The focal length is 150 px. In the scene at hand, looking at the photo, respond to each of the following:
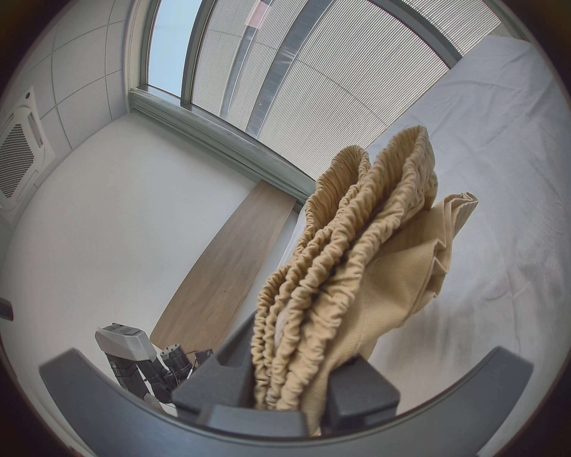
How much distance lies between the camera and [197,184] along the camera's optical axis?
1180 mm

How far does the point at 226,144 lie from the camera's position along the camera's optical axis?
46.32 inches

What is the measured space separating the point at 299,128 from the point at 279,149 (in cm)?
28.0

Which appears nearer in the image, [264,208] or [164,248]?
[164,248]

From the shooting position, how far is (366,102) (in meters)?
0.72

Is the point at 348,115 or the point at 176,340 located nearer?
the point at 176,340

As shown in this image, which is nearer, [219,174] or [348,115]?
[348,115]

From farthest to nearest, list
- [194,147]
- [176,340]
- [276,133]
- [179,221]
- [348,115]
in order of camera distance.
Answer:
[194,147] → [276,133] → [179,221] → [348,115] → [176,340]

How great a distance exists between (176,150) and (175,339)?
62.35 inches

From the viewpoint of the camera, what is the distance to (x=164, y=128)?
4.107ft

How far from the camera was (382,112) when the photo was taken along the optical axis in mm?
725

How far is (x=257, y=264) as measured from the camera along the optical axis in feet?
3.47

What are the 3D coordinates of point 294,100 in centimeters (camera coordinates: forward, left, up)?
(89.8, -7.0, 91.3)

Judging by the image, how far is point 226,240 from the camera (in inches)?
41.35

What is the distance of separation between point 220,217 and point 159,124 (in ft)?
4.79

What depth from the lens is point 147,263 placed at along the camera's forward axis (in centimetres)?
77.8

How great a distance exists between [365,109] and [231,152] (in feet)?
3.61

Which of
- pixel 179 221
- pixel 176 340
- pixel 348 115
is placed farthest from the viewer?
pixel 179 221

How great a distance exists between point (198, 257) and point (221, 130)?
1032 millimetres

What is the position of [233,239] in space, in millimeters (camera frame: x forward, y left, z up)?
(1077, 370, -72)

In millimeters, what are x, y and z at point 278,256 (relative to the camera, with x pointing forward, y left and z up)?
(1144, 47, -206)

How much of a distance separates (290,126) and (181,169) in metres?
1.01

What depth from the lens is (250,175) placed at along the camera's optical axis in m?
1.40
